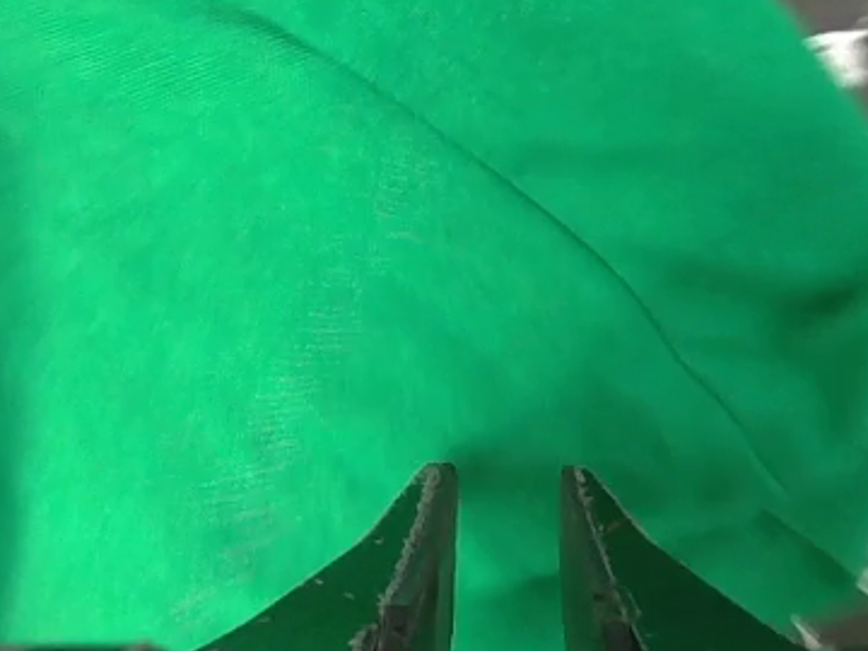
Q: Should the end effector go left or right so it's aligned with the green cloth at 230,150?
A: I'm going with left.
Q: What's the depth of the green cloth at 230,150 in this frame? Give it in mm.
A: 138 mm, roughly.
